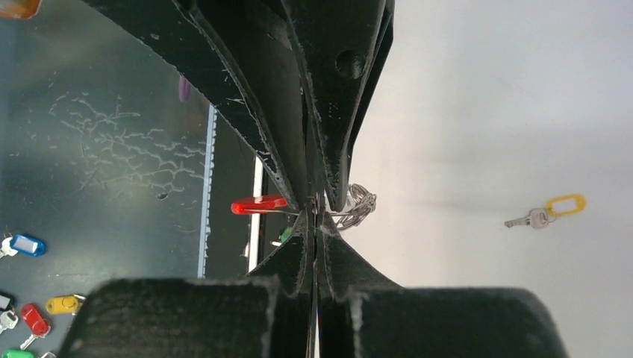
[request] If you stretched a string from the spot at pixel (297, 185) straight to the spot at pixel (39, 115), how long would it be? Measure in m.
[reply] Best guess: 0.520 m.
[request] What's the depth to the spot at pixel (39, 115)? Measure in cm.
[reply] The depth is 45.8 cm.
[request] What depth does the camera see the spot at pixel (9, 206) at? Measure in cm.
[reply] It's roughly 45.5 cm from the lens.
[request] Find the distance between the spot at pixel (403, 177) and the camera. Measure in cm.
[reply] Around 42.4 cm.
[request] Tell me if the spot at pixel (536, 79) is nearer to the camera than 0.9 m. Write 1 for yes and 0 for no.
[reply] 1
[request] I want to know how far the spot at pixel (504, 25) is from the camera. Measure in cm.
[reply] 42.4 cm from the camera.
